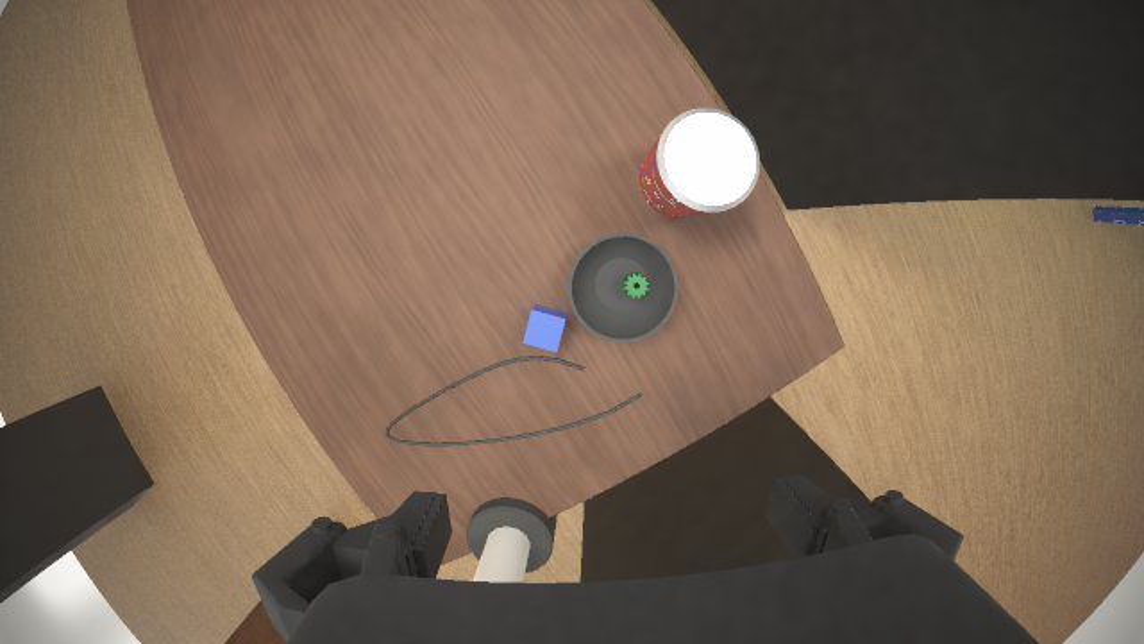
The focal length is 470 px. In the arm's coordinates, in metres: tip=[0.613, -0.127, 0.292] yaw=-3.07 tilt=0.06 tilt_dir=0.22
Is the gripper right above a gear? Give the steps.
Gear: pixel (639, 288)
Spot straight below the gripper: (600, 308)
Offset right in the picture ≈ 0.031 m
Offset up in the picture ≈ 0.019 m
Picture right, in the arm's axes = (cos(yaw), sin(yaw)) = (cos(-3.07), sin(-3.07)) = (-0.997, -0.072)
Picture up, in the arm's axes = (-sin(yaw), cos(yaw)) = (0.072, -0.997)
Move = offset right × picture right + offset up × picture up = 0.031 × (-0.997, -0.072) + 0.019 × (0.072, -0.997) = (-0.030, -0.021) m
Goal = tip + move = (0.613, -0.127) + (-0.030, -0.021) = (0.583, -0.148) m
Length of the move = √((-0.030)² + (-0.021)²) = 0.037 m
Lined up (within 0.02 m)? 0.037 ≥ 0.02, so no
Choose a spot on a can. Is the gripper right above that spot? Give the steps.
Can: pixel (699, 165)
Spot straight below the gripper: (600, 308)
Offset right in the picture ≈ 0.061 m
Offset up in the picture ≈ 0.105 m
Picture right, in the arm's axes = (cos(yaw), sin(yaw)) = (cos(-3.07), sin(-3.07)) = (-0.997, -0.072)
Picture up, in the arm's axes = (-sin(yaw), cos(yaw)) = (0.072, -0.997)
Move = offset right × picture right + offset up × picture up = 0.061 × (-0.997, -0.072) + 0.105 × (0.072, -0.997) = (-0.053, -0.109) m
Goal = tip + move = (0.613, -0.127) + (-0.053, -0.109) = (0.560, -0.236) m
Length of the move = √((-0.053)² + (-0.109)²) = 0.121 m
Lined up (within 0.02 m)? 0.121 ≥ 0.02, so no
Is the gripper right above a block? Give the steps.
Block: pixel (546, 328)
Spot straight below the gripper: (600, 308)
Offset right in the picture ≈ -0.045 m
Offset up in the picture ≈ -0.012 m
Picture right, in the arm's axes = (cos(yaw), sin(yaw)) = (cos(-3.07), sin(-3.07)) = (-0.997, -0.072)
Picture up, in the arm's axes = (-sin(yaw), cos(yaw)) = (0.072, -0.997)
Move = offset right × picture right + offset up × picture up = -0.045 × (-0.997, -0.072) + (-0.012) × (0.072, -0.997) = (0.044, 0.015) m
Goal = tip + move = (0.613, -0.127) + (0.044, 0.015) = (0.657, -0.112) m
Length of the move = √(0.044² + 0.015²) = 0.046 m
Lined up (within 0.02 m)? 0.046 ≥ 0.02, so no
